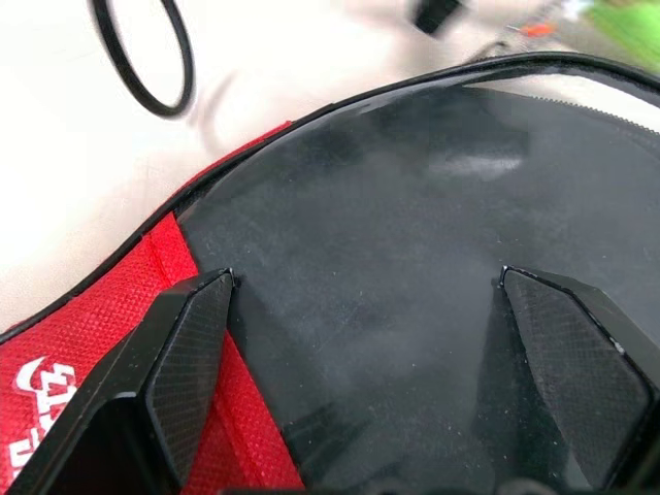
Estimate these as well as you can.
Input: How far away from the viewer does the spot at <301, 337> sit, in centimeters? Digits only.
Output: 9.8
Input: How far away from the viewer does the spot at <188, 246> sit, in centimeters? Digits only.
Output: 10.8
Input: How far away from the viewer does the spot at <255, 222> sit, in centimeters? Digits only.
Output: 11.1
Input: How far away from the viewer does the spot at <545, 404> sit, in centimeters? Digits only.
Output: 9.1
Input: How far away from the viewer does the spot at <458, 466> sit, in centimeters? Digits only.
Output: 8.6
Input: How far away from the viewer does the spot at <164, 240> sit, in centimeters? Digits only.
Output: 10.8
